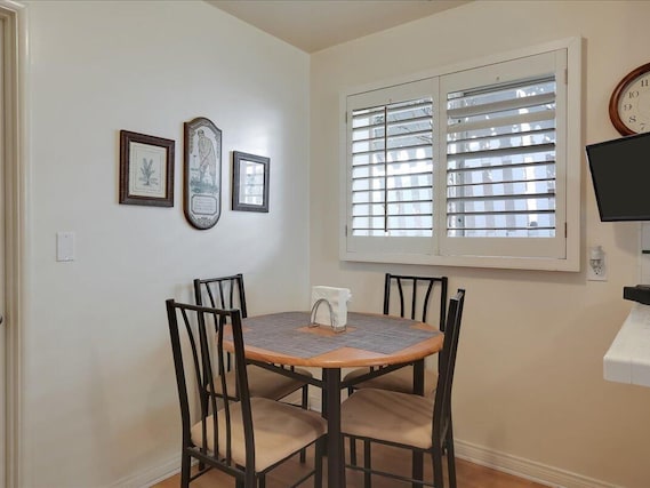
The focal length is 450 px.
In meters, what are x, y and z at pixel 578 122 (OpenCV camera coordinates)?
(1.21, -0.58, 2.17)

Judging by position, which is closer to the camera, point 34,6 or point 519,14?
point 34,6

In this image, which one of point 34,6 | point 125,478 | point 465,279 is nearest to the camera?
point 34,6

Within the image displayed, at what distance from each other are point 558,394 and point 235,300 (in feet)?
5.88

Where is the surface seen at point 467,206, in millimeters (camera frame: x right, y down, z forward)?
(794, -210, 2513)

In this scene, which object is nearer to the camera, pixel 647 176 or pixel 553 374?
pixel 647 176

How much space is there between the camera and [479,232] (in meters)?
2.48

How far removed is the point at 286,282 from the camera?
3063 mm

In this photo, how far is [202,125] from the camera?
243cm

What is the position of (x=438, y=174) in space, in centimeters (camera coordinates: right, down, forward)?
(65, -40, 261)

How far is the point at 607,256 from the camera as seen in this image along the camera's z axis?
2.15 meters

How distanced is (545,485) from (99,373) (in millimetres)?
2250

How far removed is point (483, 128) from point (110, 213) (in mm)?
1957

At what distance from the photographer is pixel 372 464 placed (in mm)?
2455

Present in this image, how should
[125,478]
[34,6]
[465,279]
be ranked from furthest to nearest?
1. [465,279]
2. [125,478]
3. [34,6]

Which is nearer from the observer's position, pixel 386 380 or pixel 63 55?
pixel 63 55

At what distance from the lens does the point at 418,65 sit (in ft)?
8.96

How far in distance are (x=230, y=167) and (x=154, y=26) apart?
82 centimetres

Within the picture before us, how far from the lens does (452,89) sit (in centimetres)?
256

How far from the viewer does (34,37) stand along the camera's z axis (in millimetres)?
1763

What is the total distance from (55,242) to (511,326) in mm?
2248

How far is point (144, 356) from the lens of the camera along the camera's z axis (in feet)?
7.18

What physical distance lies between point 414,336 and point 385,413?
34 cm
